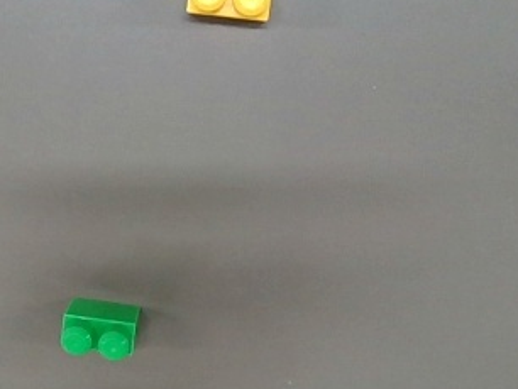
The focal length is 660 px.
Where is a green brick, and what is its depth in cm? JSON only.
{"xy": [97, 325], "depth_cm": 55.8}
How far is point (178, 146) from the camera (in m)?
0.562
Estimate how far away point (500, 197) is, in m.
0.557
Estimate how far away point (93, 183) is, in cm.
57.4
